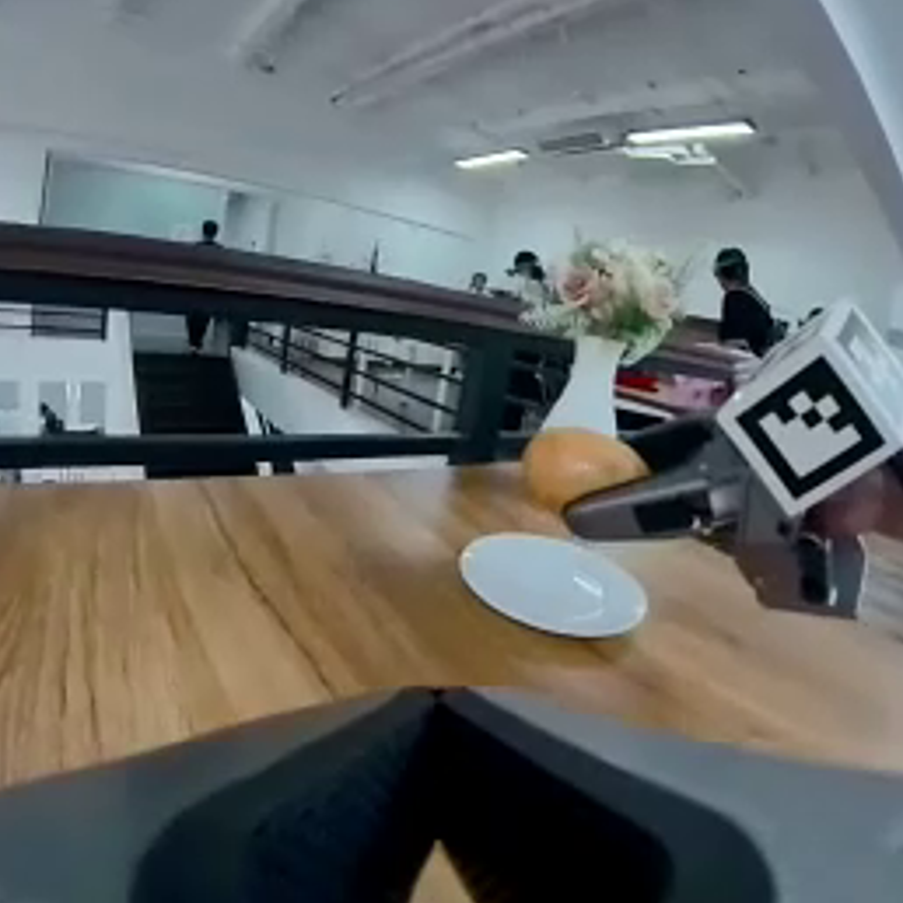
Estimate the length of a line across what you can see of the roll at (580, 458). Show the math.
Physical size ≈ 6.9 cm
Opposite edges: (522, 482), (619, 443)
Size in pixels = √((619 - 522)² + (482 - 443)²) = 105 px
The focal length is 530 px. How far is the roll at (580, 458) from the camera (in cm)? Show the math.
Depth = focal length × physical size / size in pixels = 530 × 6.9 / 105 = 34.8 cm
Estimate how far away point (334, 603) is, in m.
0.344
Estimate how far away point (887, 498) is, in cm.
23.1
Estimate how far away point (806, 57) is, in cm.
139.9
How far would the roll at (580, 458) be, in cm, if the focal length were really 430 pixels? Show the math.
Depth = focal length × physical size / size in pixels = 430 × 6.9 / 105 = 28.3 cm
